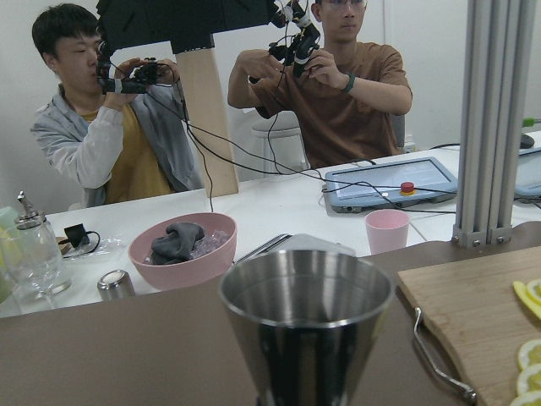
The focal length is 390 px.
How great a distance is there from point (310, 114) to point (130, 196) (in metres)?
0.749

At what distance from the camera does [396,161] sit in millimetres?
1147

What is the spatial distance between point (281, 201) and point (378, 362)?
0.676 metres

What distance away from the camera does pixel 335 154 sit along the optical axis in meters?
1.527

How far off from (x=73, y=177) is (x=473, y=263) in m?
1.180

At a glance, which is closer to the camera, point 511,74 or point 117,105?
point 511,74

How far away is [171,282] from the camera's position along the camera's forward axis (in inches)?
24.93

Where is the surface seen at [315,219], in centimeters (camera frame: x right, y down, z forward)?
(10.4, 3.3, 91.0)

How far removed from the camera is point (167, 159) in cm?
151.1

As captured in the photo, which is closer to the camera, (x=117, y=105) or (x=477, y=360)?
(x=477, y=360)

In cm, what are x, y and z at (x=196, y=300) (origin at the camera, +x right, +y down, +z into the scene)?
(-9.8, 12.5, 51.7)

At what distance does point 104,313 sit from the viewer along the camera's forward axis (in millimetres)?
523

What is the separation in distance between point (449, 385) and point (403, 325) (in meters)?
0.083

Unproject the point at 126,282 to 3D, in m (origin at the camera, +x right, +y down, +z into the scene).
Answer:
(-0.257, 0.136, 0.699)

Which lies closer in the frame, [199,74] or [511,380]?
[511,380]

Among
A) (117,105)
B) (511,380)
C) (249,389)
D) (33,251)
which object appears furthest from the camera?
(117,105)

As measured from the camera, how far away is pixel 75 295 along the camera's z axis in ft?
2.458

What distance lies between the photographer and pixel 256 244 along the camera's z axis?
0.836m

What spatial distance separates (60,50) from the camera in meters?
1.142

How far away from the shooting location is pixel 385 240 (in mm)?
665

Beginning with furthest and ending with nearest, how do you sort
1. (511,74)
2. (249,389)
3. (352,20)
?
1. (352,20)
2. (511,74)
3. (249,389)

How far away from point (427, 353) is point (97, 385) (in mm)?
336

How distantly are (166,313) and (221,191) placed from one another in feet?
2.126
